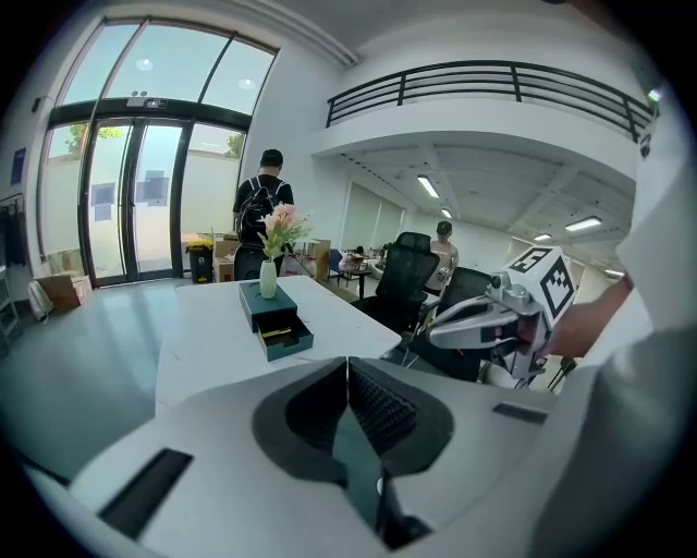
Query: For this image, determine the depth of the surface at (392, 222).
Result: Approximately 546.1 centimetres.
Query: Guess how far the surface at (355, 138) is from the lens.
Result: Depth: 205.2 centimetres.
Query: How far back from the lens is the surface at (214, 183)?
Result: The surface at (214, 183) sits about 199.3 centimetres away.
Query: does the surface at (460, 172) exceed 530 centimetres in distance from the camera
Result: Nope
